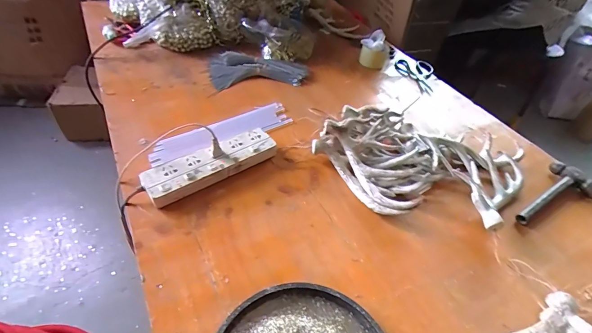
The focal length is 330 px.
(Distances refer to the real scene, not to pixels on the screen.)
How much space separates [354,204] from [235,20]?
2.310 ft

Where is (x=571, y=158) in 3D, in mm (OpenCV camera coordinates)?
(1734, -50, 2105)

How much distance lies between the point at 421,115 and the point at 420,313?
1.801ft

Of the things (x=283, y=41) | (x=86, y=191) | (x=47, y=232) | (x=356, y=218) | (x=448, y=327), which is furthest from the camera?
(x=86, y=191)

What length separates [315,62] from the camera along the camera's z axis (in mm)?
1009

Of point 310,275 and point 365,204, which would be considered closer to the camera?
point 310,275

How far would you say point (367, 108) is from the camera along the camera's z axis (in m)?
0.724

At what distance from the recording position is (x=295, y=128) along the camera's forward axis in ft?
2.519

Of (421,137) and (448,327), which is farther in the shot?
(421,137)

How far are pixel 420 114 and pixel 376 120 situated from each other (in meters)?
0.232

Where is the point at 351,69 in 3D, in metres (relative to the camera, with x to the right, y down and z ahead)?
(0.166, -0.290, 0.998)

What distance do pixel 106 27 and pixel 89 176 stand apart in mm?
787

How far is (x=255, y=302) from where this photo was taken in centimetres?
45.9

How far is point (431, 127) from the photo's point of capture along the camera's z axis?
33.88 inches

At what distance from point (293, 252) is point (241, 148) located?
242 mm

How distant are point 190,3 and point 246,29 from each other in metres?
0.187

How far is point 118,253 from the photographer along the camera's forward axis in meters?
1.152

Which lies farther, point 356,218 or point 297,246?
point 356,218

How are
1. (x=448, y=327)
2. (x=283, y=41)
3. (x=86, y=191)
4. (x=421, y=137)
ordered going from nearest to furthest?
(x=448, y=327) → (x=421, y=137) → (x=283, y=41) → (x=86, y=191)

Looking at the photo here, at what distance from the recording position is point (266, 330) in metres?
0.438

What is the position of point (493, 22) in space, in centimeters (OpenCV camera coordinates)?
(109.3, -79.7, 184.7)

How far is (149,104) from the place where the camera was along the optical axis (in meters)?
0.801

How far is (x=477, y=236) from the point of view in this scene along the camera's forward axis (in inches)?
23.05
